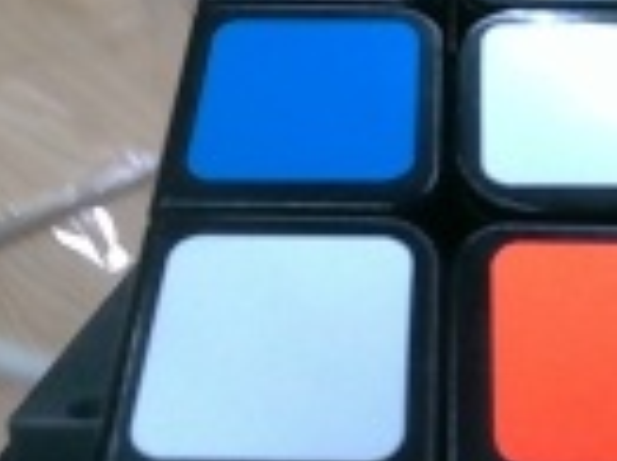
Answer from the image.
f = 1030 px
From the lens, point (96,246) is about 45.2 cm away.
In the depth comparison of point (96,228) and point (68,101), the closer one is point (96,228).
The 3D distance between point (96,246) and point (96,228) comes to 1.2 cm.
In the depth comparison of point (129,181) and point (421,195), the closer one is point (421,195).
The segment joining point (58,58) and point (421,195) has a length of 51.9 cm.
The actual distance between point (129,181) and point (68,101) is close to 7.7 cm.
